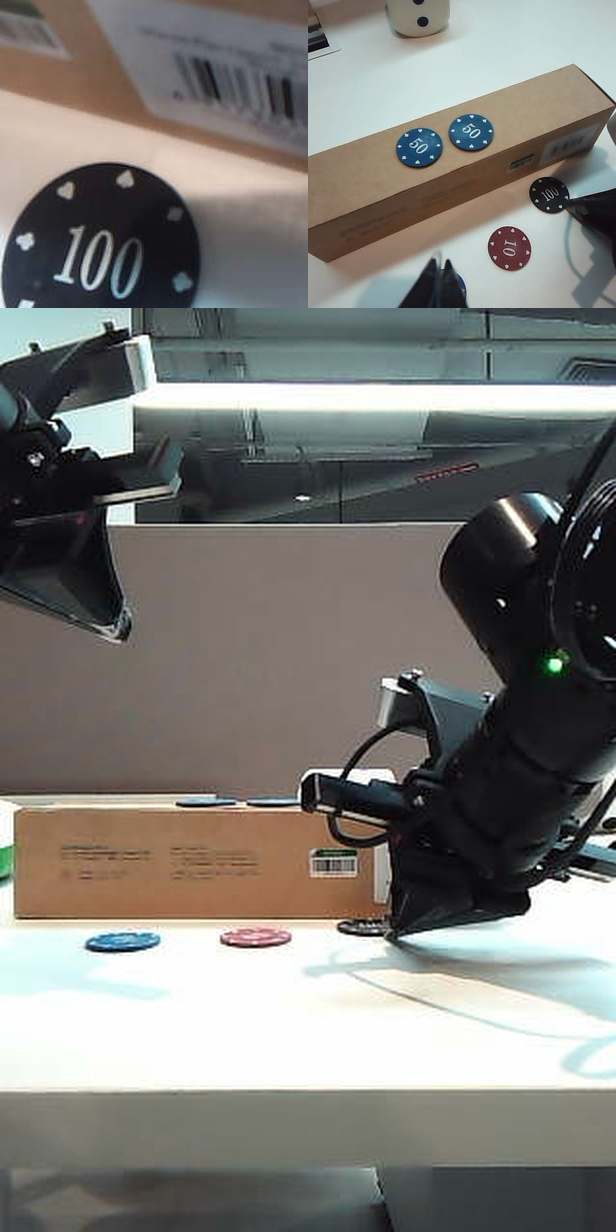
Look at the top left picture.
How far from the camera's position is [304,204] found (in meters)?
0.110

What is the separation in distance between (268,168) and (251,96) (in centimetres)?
2.8

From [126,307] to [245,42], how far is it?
58 millimetres

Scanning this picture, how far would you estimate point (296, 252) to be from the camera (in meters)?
0.107

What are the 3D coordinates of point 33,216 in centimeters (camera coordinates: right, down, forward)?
(-2.4, 1.2, 12.1)

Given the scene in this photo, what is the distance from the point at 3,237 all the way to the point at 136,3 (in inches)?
2.57

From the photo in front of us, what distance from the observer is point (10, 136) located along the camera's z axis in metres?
0.130

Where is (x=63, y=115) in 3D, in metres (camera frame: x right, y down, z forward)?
(-0.019, -0.008, 0.128)

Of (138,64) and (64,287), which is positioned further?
(64,287)

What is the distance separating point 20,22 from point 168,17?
0.099 feet

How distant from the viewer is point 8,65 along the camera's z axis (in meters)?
0.118

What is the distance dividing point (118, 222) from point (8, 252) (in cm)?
2.3

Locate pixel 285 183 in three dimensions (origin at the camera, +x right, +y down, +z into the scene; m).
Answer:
(0.024, 0.005, 0.112)

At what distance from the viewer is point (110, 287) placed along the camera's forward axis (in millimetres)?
113

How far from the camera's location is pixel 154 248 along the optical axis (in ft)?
0.370

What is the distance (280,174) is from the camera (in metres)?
0.112

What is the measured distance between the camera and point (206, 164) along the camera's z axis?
0.117 m

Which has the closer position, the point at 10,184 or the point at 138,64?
the point at 138,64

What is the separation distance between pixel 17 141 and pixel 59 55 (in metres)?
0.033

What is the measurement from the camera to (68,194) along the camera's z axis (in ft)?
0.397
